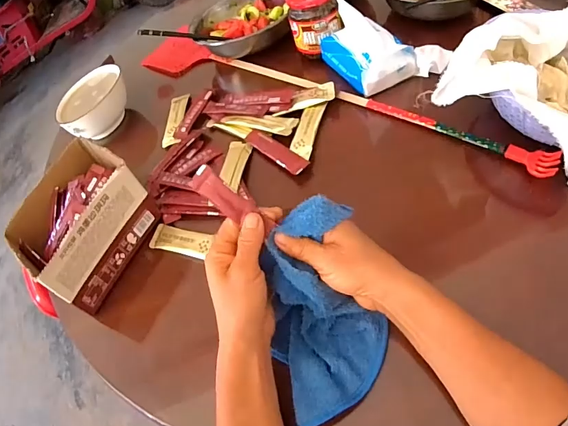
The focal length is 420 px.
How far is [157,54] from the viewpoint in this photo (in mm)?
786

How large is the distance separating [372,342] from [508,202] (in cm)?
28.7

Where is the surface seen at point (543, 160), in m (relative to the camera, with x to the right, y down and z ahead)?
(0.292, -0.062, 0.413)

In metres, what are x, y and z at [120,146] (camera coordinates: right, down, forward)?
(-0.297, -0.114, 0.708)

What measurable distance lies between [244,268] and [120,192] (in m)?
0.21

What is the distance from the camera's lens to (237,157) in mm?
540

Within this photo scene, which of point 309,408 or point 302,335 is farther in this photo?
point 302,335

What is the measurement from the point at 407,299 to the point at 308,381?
122 mm

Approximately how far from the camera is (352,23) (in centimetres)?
55.2

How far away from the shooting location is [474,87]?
39.4cm

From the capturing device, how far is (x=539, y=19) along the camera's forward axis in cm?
43.4

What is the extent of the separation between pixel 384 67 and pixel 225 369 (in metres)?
0.42

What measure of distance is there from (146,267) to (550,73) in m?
0.58

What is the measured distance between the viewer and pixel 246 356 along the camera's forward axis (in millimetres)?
344

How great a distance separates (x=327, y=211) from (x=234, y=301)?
111mm

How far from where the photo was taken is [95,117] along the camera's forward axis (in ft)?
2.11

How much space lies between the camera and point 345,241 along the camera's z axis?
35.4 cm

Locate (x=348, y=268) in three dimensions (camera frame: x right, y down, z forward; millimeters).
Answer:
(53, 46, 346)

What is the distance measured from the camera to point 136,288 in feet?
1.79
